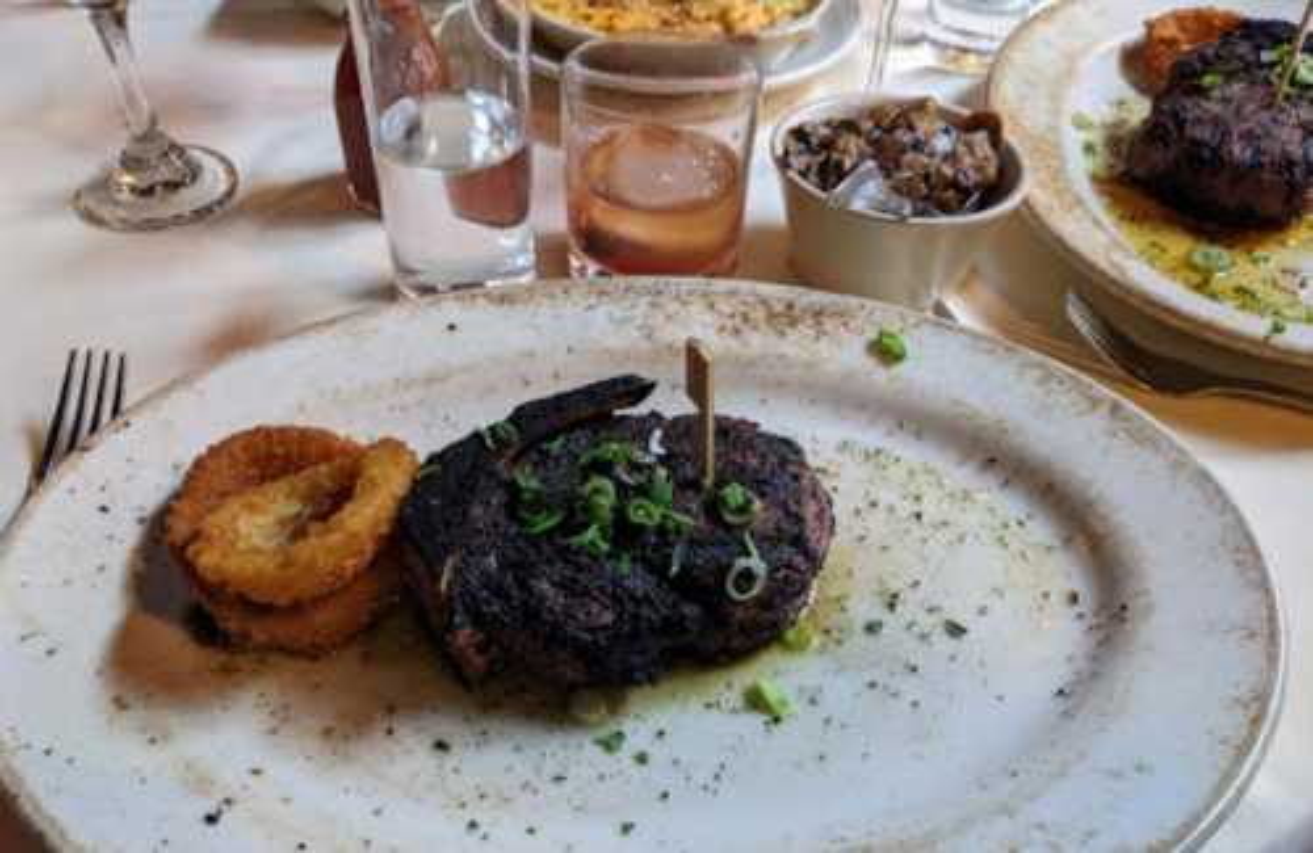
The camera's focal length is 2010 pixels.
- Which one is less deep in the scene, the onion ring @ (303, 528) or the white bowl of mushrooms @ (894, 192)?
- The closer one is the onion ring.
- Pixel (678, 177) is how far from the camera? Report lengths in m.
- Somewhere near 0.741 meters.
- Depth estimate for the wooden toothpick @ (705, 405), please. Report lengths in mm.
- I'd estimate 599 millimeters.
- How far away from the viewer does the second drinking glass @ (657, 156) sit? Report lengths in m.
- Somewhere near 0.745 meters.
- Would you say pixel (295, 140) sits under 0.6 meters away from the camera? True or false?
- False
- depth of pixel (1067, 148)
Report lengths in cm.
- 82.9 centimeters.
